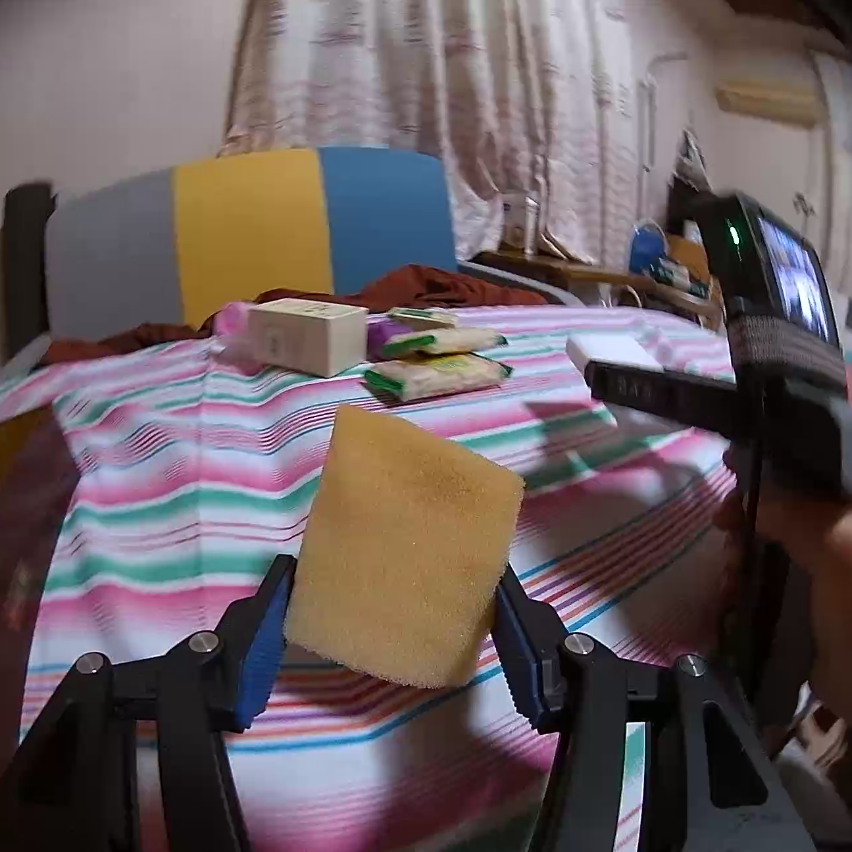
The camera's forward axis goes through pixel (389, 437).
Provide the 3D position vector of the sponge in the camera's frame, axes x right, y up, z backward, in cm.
[0.5, -2.0, -10.5]

